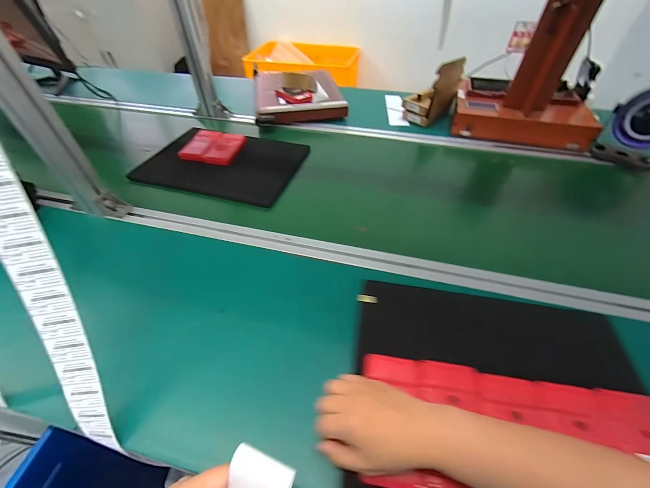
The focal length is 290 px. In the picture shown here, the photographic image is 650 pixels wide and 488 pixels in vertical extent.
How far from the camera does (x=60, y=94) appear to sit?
0.95 metres

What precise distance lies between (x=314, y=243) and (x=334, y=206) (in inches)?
21.59

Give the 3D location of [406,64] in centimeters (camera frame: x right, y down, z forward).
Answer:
(48.9, -108.2, 172.7)

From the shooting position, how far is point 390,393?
277 mm

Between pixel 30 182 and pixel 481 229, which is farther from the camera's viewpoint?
pixel 481 229

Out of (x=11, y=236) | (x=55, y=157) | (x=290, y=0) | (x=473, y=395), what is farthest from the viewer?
(x=290, y=0)

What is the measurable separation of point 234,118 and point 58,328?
0.73m

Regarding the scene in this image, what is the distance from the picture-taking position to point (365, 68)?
1.88 meters

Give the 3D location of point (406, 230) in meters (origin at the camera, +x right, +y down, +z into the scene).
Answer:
(0.302, -0.049, 1.060)

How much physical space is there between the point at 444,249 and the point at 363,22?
1505 mm

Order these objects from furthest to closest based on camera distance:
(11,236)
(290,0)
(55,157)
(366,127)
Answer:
(290,0) > (366,127) > (55,157) > (11,236)

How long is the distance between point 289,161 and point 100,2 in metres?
1.94

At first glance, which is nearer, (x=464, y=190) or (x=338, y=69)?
(x=464, y=190)

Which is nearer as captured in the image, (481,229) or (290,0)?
(481,229)

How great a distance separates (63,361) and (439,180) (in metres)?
0.95

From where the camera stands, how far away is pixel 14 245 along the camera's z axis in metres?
0.25

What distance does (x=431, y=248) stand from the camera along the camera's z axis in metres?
1.07

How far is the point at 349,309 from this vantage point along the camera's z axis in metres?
0.41

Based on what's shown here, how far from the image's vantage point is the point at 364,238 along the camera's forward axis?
109.0 cm

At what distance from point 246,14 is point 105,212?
6.150 ft

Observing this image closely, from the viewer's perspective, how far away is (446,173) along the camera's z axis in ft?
2.92

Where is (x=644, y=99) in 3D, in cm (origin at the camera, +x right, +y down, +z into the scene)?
(65.6, -29.7, 58.8)

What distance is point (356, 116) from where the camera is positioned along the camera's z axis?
2.764 feet
